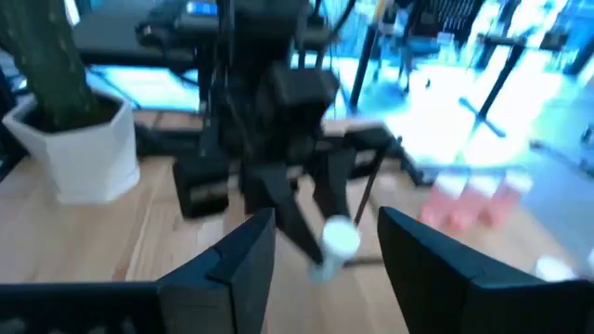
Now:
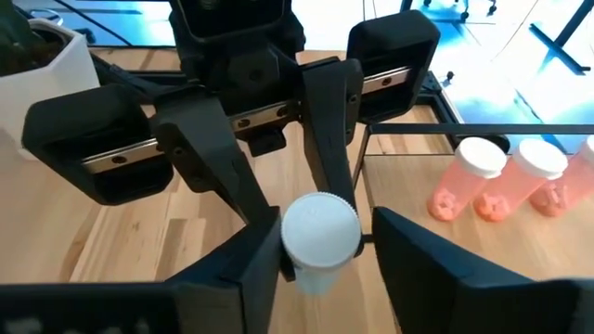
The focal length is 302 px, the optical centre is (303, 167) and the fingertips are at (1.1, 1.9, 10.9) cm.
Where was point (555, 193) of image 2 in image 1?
[493, 210]
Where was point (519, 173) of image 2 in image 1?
[471, 196]
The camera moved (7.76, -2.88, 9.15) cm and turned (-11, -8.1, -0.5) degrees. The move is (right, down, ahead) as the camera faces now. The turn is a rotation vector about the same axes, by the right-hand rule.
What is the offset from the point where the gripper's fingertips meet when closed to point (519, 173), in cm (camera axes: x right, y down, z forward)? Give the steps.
Same point in image 1: (471, 196)
Lens distortion: small
Without the rotation = (471, 196) rotated by (11, 8.1, 0.5) degrees = (532, 140)
Shift in y = 140 - 173 = -33 px
Pixels from centre = 140 - 167 = -27 px
Depth = (focal length * move down - pixels from centre * move ahead) / shift = (302 * (-2.88) - (-27) * 9.15) / (-33) = (-869.76 - (-247.05)) / (-33) = -622.71 / (-33) = 18.9 cm
Right of the camera ≈ 13.7 cm
Down from the camera ≈ 0.4 cm
Offset = (right, down, depth) - fingertips = (13.7, 0.4, 18.9) - (1.1, 1.9, 10.9) = (12.6, -1.5, 8.0) cm
If I closed now, would that point be between the fingertips? no
